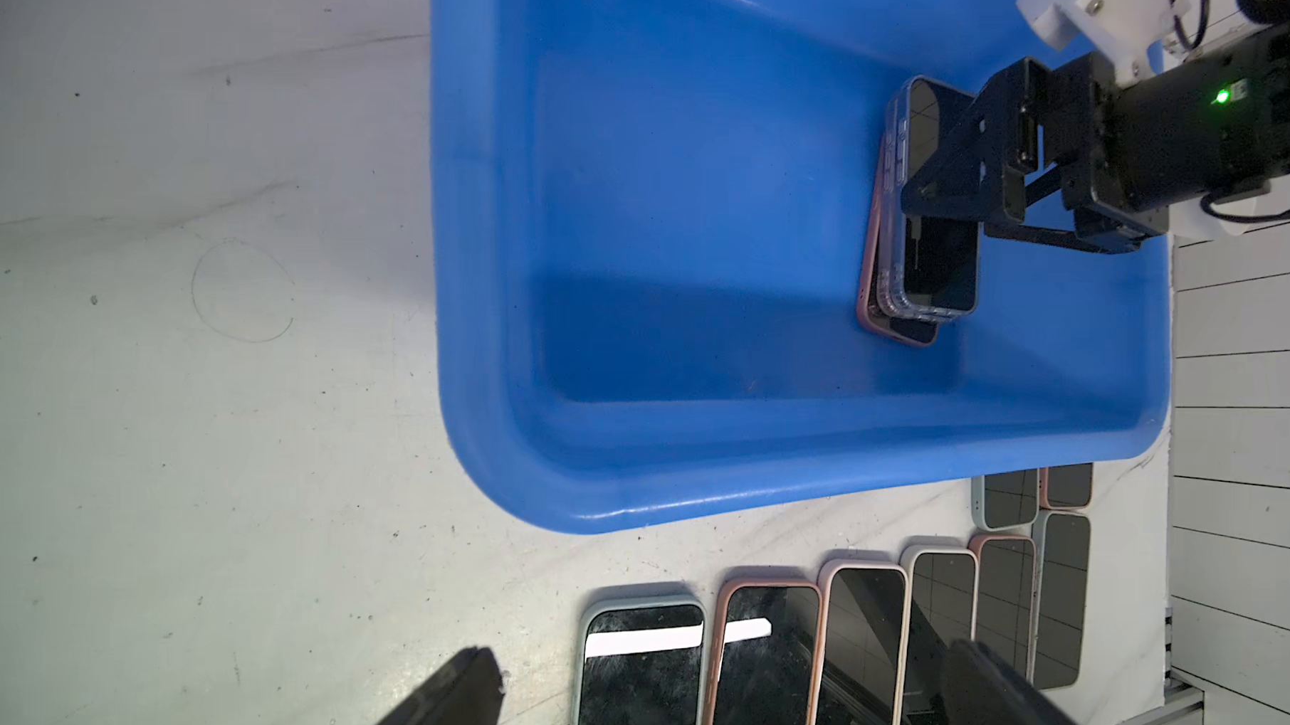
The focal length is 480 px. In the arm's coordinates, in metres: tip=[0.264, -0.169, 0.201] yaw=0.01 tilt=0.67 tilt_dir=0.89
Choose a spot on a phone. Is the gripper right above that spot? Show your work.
Phone: at (638, 685)
Spot straight below the gripper: (547, 500)
Offset right in the picture ≈ 0.051 m
Offset up in the picture ≈ -0.103 m
Picture right, in the arm's axes = (cos(yaw), sin(yaw)) = (cos(0.01), sin(0.01)) = (1.000, 0.010)
Picture up, in the arm's axes = (-sin(yaw), cos(yaw)) = (-0.010, 1.000)
Move = offset right × picture right + offset up × picture up = 0.051 × (1.000, 0.010) + (-0.103) × (-0.010, 1.000) = (0.052, -0.102) m
Target = tip + move = (0.264, -0.169) + (0.052, -0.102) = (0.316, -0.271) m
Distance to move = √(0.052² + (-0.102)²) = 0.114 m
Lined up (within 0.02 m)? 0.114 ≥ 0.02, so no
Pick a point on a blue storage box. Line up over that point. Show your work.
Blue storage box: at (657, 110)
Spot straight below the gripper: (547, 500)
Offset right in the picture ≈ 0.061 m
Offset up in the picture ≈ 0.212 m
Picture right, in the arm's axes = (cos(yaw), sin(yaw)) = (cos(0.01), sin(0.01)) = (1.000, 0.010)
Picture up, in the arm's axes = (-sin(yaw), cos(yaw)) = (-0.010, 1.000)
Move = offset right × picture right + offset up × picture up = 0.061 × (1.000, 0.010) + 0.212 × (-0.010, 1.000) = (0.059, 0.213) m
Target = tip + move = (0.264, -0.169) + (0.059, 0.213) = (0.323, 0.044) m
Distance to move = √(0.059² + 0.213²) = 0.221 m
Lined up already (within 0.02 m)? 0.221 ≥ 0.02, so no
